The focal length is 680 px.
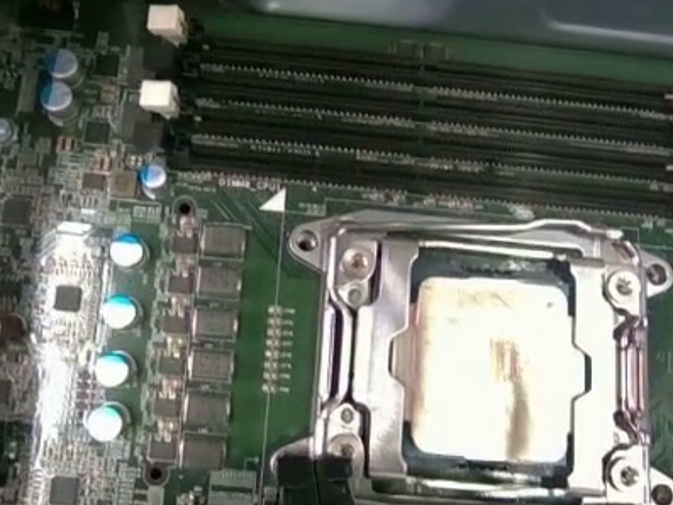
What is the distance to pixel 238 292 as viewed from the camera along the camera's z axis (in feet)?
0.55

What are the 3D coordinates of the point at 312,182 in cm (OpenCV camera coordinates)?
(-0.6, -1.9, 17.7)

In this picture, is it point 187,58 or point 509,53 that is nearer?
point 187,58

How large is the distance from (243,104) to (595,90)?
0.320 feet

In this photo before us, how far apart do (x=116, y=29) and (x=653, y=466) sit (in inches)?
7.14

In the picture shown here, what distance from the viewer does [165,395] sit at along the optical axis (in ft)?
0.54

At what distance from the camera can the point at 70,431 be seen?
0.16 metres

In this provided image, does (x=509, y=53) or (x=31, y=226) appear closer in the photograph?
(x=31, y=226)

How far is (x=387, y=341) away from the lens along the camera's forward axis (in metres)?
0.17

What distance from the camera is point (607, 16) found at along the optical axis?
0.18 meters

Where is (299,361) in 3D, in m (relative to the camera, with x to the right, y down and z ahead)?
(-0.010, 0.027, 0.170)

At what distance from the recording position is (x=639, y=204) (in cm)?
19.0

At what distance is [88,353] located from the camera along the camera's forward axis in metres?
0.16

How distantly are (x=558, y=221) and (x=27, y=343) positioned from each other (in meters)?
0.14

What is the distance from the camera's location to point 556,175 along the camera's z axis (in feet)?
0.61

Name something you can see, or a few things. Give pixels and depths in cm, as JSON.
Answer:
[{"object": "cpu cover", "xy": [492, 234], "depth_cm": 18.0}, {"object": "green board", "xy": [239, 324], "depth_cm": 16.9}]
